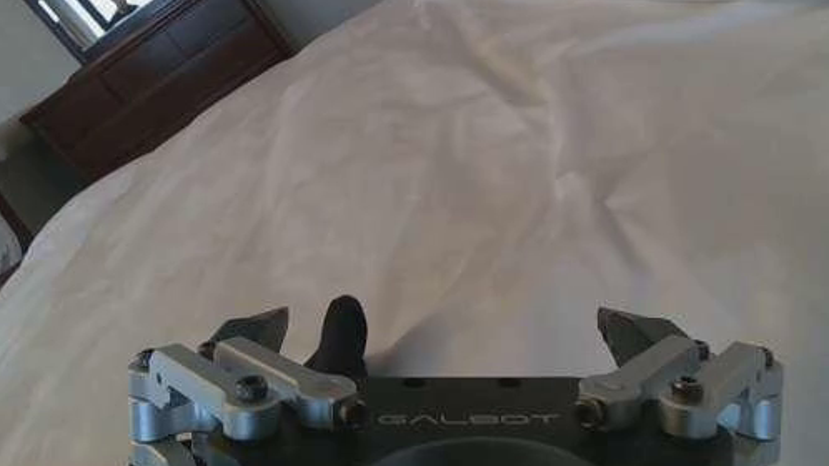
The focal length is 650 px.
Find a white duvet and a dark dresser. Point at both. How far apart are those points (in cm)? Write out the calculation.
White duvet: at (493, 158), depth ≈ 50.3 cm
Dark dresser: at (127, 100), depth ≈ 294.2 cm
Gap across the image ≈ 138.8 cm
Depth gap = 294.2 − 50.3 = 243.9 cm
Distance = √(gap across the image² + depth gap²) = √(138.8² + 243.9²) = 280.6 cm
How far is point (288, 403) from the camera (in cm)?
12.6
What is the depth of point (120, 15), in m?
3.23
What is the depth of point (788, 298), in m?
0.24
